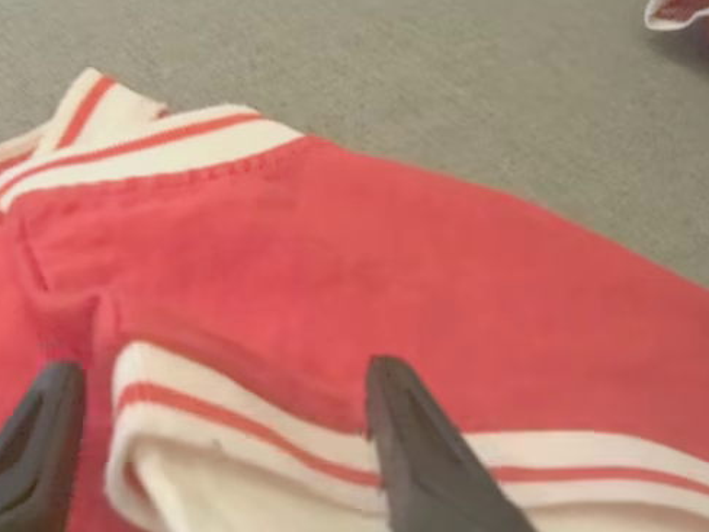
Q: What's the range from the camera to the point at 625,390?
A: 129 mm.
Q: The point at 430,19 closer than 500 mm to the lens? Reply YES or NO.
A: YES.
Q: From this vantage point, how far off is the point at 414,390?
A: 97 mm.
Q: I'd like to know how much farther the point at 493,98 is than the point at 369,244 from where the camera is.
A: 119 mm.
